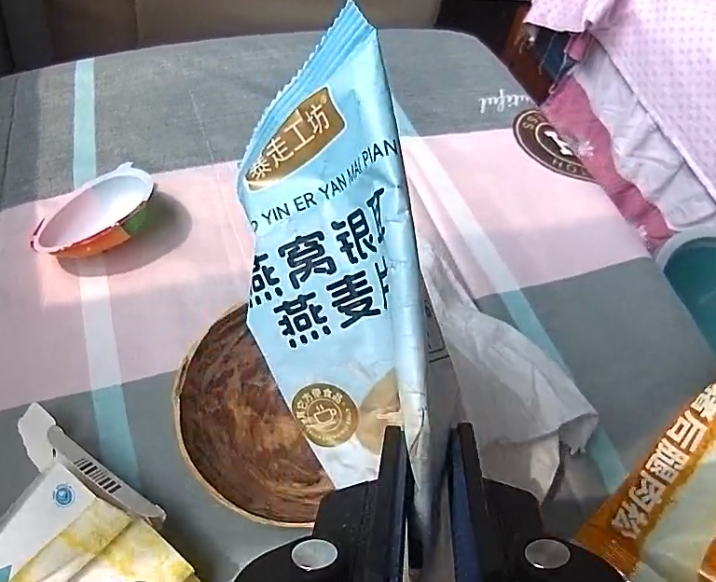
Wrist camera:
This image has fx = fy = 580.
The surface at x=622, y=342 and the light blue snack bag located at x=337, y=275 differ in depth, and the closer of them is the light blue snack bag located at x=337, y=275.
Between the yellow-white packet located at x=48, y=574 and the brown woven coaster located at x=234, y=424, the one more in the foreground is the yellow-white packet.
The small cup lid located at x=98, y=222 is at a depth of 27.7 cm.
Comparing how far the surface at x=644, y=200 and the surface at x=63, y=261 are from the camera, the farther is the surface at x=644, y=200.
Measured from the camera, the surface at x=139, y=356 is 25.5 cm away.
